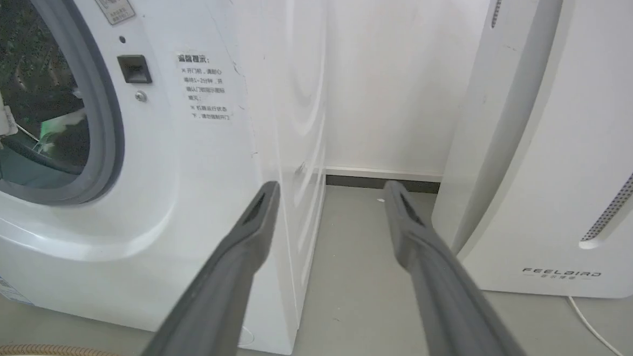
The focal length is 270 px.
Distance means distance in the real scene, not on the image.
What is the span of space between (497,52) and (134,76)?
459 millimetres

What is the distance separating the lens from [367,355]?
1.555ft

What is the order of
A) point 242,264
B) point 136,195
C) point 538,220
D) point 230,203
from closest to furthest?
point 242,264 < point 230,203 < point 136,195 < point 538,220

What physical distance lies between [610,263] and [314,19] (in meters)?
0.683

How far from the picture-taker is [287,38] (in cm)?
28.6

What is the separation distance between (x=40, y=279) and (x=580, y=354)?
95.4 centimetres

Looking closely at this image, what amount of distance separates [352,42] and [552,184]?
0.506m

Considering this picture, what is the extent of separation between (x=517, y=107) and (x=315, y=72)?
32.8 centimetres

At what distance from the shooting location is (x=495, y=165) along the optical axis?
0.410m

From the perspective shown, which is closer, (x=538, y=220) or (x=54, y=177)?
(x=54, y=177)

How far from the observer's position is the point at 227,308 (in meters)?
0.066

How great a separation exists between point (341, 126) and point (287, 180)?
482 millimetres

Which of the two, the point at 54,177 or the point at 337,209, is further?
the point at 337,209

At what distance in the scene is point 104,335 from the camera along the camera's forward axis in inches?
19.90

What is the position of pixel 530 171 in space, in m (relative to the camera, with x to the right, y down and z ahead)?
(0.300, -0.009, 0.355)

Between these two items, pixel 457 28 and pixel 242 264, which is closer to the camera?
pixel 242 264

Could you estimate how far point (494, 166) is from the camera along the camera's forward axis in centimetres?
41.2

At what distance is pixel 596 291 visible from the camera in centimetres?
49.8

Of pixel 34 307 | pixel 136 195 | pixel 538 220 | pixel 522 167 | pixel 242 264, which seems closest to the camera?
pixel 242 264

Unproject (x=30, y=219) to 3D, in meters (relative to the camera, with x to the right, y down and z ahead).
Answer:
(-0.403, 0.058, 0.372)

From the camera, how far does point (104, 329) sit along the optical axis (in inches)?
20.22

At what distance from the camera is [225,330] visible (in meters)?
0.063

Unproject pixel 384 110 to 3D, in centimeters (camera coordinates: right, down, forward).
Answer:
(18.7, -18.6, 71.8)
